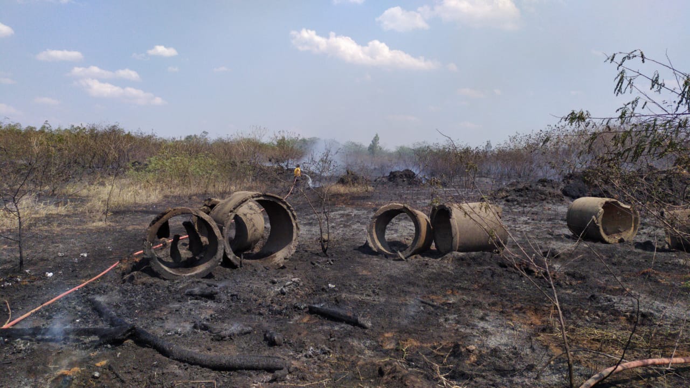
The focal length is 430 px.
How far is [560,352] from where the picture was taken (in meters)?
4.06

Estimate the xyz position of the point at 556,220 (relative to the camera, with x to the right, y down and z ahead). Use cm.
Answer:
(573, 72, 1160)

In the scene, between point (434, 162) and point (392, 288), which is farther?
point (434, 162)

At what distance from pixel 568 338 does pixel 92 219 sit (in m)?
10.2

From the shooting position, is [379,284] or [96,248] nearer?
[379,284]

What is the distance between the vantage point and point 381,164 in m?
36.0

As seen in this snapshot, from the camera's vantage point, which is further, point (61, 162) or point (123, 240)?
point (61, 162)

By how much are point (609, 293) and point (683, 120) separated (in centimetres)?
317

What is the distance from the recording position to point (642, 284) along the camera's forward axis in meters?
6.31

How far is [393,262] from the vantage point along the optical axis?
7.45 meters

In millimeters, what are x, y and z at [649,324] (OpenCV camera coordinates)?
(3384, 1448, 4750)

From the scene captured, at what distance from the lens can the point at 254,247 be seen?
798 cm

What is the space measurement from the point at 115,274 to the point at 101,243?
2381mm

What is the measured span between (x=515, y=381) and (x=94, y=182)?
1542 cm

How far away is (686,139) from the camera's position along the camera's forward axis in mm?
4148

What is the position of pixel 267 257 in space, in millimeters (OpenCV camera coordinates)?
(-1330, 1081, 7293)

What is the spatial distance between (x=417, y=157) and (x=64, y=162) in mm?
20496

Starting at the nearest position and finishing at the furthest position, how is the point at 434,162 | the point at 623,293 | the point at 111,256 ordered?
the point at 623,293 < the point at 111,256 < the point at 434,162

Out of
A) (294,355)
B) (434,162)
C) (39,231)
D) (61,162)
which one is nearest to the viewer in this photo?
(294,355)

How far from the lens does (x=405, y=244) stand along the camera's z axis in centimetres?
880

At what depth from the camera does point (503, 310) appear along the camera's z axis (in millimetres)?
5227

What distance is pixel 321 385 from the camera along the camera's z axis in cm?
349

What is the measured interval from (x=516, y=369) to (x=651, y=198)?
2567 millimetres
